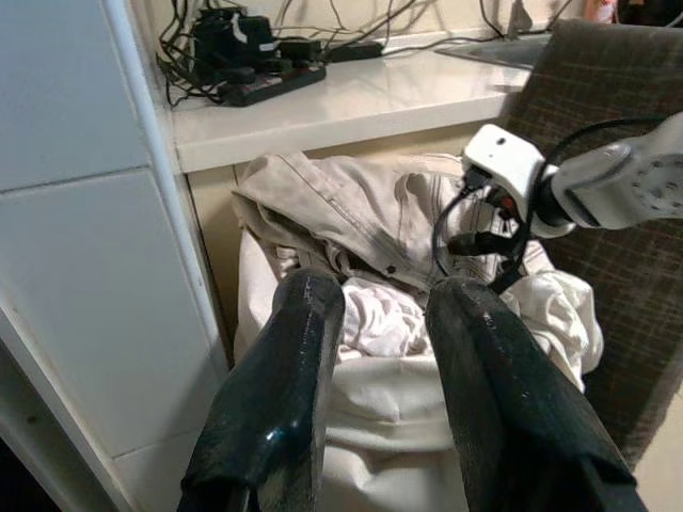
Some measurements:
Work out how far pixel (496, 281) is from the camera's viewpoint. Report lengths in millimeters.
419
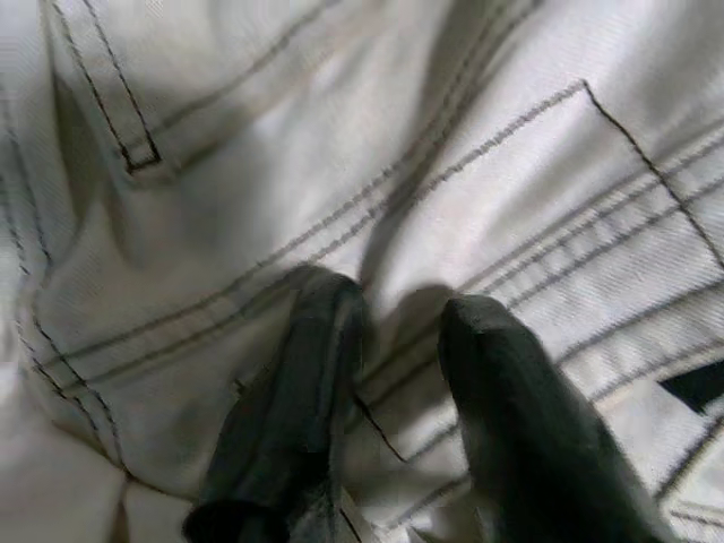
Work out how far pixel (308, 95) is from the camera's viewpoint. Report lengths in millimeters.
102
